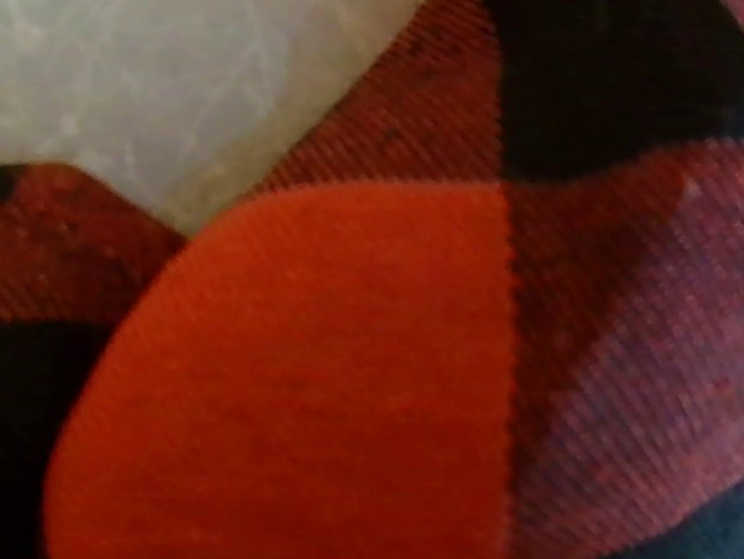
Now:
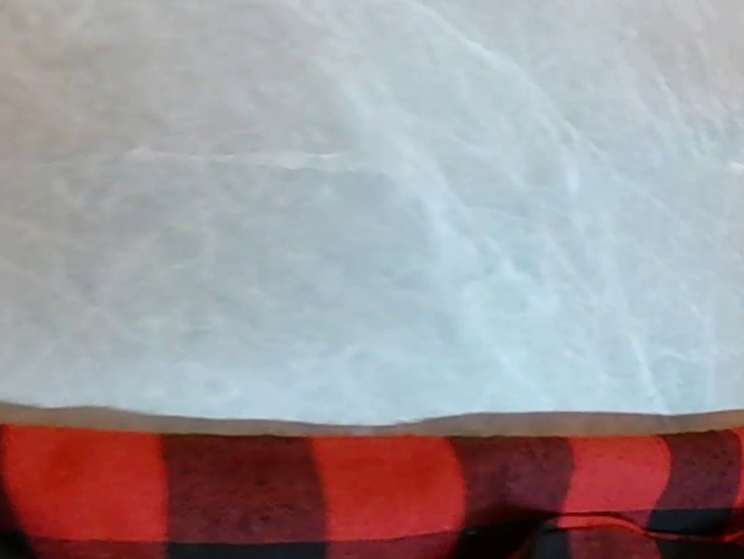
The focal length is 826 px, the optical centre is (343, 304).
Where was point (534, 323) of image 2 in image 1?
out of view
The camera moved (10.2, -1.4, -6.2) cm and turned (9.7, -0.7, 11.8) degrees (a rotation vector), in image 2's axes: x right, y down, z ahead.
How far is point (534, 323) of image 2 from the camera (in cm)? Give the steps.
Same point in image 1: out of view, so can't triangulate
Depth by eye ≈ 23.7 cm
